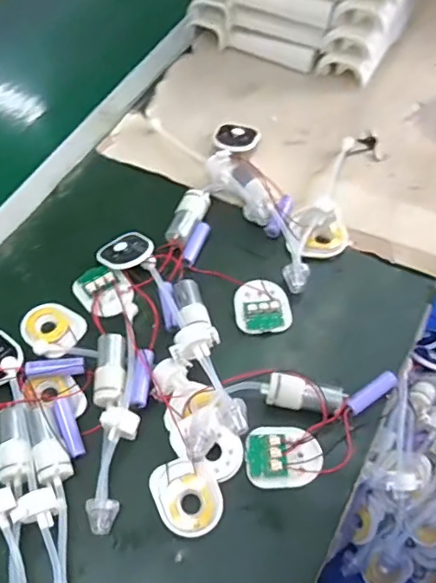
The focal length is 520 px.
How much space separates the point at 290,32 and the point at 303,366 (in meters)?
0.447

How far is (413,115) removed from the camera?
2.152 feet

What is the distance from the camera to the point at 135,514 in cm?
37.5

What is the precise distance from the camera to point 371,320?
494 mm

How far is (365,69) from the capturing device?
2.223 feet

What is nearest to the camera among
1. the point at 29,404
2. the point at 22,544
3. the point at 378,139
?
the point at 22,544

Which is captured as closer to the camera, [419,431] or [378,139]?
[419,431]

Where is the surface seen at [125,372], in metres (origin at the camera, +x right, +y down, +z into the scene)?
(-0.079, 0.068, 0.428)

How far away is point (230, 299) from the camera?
1.645 ft

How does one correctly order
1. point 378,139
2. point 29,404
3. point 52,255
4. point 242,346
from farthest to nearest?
point 378,139 → point 52,255 → point 242,346 → point 29,404

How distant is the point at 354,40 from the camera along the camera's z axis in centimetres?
66.4

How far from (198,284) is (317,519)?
0.240m

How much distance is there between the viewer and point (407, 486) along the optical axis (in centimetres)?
49.0

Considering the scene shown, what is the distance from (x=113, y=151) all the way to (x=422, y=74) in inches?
15.85

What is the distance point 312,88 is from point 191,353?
42.6cm

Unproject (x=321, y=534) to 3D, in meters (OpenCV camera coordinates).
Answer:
(0.077, 0.179, 0.370)

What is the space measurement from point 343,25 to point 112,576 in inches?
24.97

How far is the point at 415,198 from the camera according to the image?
579 mm

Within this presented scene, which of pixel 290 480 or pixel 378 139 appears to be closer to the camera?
pixel 290 480

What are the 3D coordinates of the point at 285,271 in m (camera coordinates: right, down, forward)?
(0.064, -0.017, 0.508)

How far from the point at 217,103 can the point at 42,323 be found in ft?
1.209

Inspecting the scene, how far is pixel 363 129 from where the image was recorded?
0.641 m

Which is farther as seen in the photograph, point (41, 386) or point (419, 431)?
point (419, 431)
